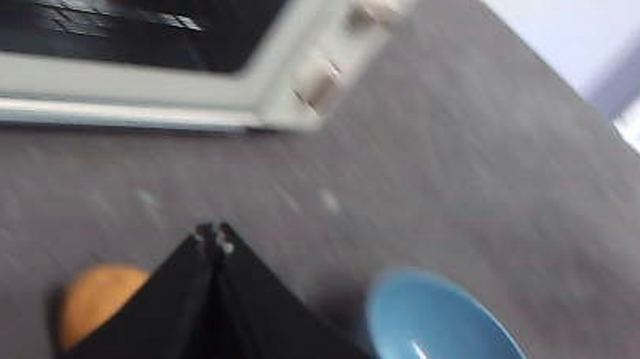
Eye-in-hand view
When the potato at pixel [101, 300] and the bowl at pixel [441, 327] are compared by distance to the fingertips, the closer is the potato.
